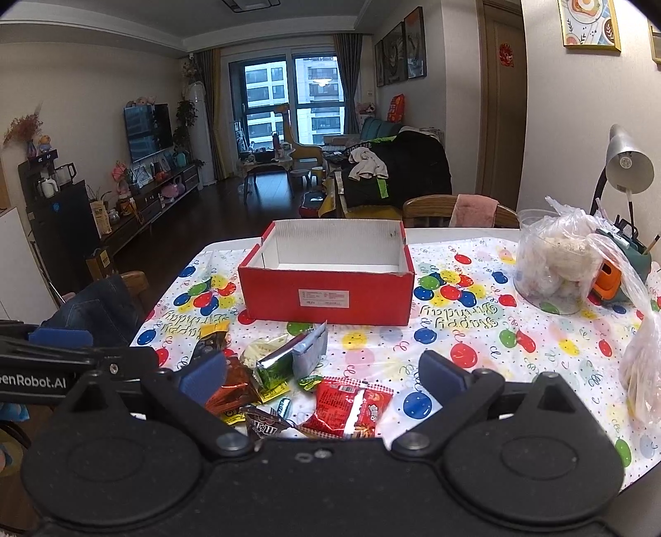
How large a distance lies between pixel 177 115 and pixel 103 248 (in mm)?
2891

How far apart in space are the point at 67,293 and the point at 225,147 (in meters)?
3.620

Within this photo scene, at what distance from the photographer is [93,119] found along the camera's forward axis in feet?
6.897

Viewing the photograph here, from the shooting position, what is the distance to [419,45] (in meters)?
2.055

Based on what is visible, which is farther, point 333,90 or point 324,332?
point 333,90

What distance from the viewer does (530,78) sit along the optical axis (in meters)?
0.921

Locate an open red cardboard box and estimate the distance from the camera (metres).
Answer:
(326, 298), 0.495 metres

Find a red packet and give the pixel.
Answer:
(351, 409)

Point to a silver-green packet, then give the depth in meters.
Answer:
(289, 359), 0.410 meters

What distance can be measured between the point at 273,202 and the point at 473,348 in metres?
3.366

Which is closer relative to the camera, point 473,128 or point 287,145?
point 473,128

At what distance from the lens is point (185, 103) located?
3771 mm

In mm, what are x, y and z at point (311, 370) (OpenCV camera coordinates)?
(-19, 124, 417)

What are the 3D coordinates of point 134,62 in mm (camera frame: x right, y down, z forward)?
(-2370, -2734, 2548)

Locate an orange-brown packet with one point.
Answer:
[231,388]

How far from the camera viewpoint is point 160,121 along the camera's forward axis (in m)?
3.416

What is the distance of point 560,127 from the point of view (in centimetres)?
84.3

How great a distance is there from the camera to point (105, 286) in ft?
2.062

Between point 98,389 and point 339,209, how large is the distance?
90.55 inches

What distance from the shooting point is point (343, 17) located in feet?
10.793

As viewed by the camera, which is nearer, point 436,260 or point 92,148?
point 436,260
